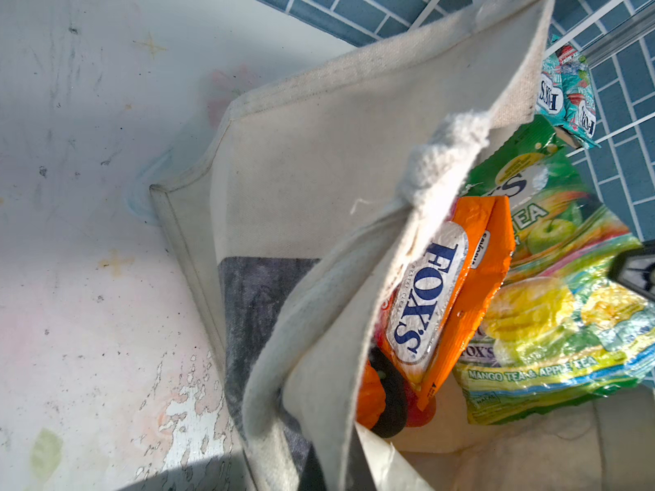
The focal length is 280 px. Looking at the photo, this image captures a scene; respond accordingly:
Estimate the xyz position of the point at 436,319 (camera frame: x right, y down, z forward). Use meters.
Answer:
(0.073, 0.047, 0.179)

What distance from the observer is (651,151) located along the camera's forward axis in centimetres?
57.3

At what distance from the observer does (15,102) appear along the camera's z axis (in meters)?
0.24

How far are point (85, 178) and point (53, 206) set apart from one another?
32mm

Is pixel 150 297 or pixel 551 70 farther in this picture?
pixel 551 70

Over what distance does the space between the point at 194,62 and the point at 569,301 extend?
0.41 metres

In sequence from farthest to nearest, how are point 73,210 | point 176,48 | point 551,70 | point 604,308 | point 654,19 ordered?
point 654,19 → point 551,70 → point 176,48 → point 73,210 → point 604,308

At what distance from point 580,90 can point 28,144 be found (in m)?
0.68

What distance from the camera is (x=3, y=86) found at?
243 millimetres

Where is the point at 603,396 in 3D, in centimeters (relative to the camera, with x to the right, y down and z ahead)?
(17.9, 9.1, 16.7)

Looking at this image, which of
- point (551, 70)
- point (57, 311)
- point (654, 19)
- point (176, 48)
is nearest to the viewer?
point (57, 311)

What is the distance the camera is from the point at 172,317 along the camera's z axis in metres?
0.26

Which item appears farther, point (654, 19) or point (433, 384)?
point (654, 19)

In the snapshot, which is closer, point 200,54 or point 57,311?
point 57,311

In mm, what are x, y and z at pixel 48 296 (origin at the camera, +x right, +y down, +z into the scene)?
(-219, 38, 219)

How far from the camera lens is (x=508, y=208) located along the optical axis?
17.2 centimetres

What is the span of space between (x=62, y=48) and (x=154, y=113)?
82mm

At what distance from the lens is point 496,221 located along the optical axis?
0.17m

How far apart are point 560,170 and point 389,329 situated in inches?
5.88

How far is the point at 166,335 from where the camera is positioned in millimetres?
250

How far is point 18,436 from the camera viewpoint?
188mm

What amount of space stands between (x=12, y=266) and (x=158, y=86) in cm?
20.4

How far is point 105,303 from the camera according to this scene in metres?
0.23
